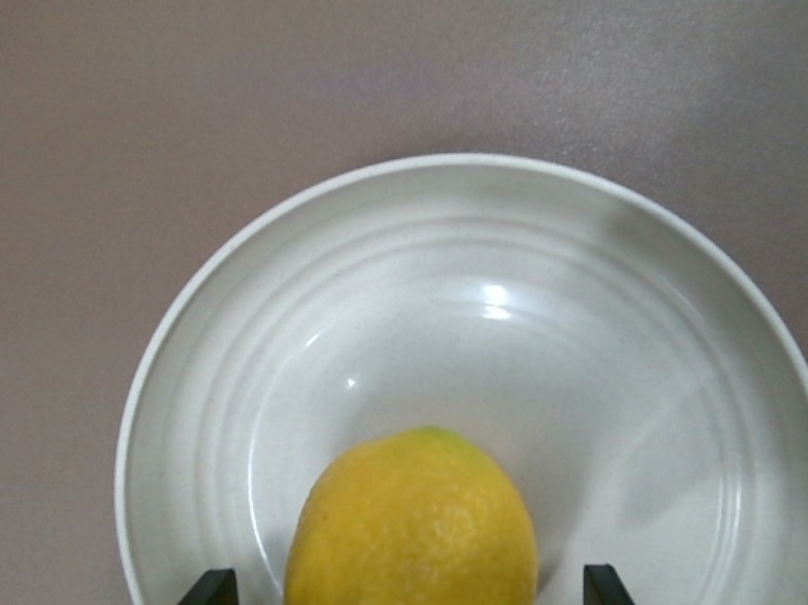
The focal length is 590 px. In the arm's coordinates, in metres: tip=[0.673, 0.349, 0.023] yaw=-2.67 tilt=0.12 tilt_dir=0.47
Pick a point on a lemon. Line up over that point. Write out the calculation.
Lemon: at (411, 579)
Spot straight below the gripper: (412, 575)
Gap right in the image ≈ 0.006 m
Gap up in the image ≈ 0.016 m
Image right, in the arm's axes = (cos(yaw), sin(yaw)) = (cos(-2.67), sin(-2.67)) = (-0.891, -0.454)
Image up, in the arm's axes = (-sin(yaw), cos(yaw)) = (0.454, -0.891)
Move = gap right · image right + gap up · image up = 0.006 · (-0.891, -0.454) + 0.016 · (0.454, -0.891) = (0.002, -0.017) m
New position = tip + move = (0.673, 0.349) + (0.002, -0.017) = (0.675, 0.332) m
Length of the move = √(0.002² + (-0.017)²) = 0.017 m
Lined up before moving (within 0.02 m)? 0.017 < 0.02, so yes
